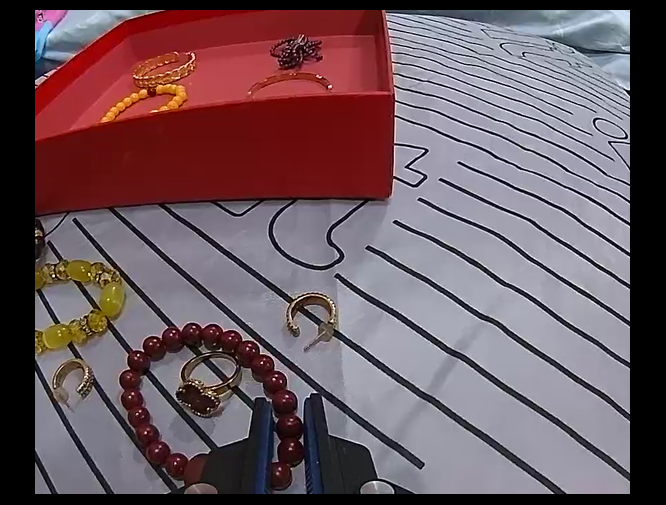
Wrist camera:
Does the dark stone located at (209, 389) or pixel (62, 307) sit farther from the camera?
pixel (62, 307)
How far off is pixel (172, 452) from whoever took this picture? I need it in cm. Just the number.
11.6
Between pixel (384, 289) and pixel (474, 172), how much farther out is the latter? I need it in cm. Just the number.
4.5
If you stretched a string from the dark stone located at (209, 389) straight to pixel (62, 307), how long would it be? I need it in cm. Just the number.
8.8
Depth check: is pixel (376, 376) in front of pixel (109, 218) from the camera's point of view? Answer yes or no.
Yes
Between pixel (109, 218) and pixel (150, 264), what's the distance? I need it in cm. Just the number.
4.8
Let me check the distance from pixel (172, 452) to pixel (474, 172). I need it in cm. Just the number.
17.8
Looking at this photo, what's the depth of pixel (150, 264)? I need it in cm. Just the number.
17.1
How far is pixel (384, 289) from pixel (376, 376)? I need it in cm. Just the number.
3.5
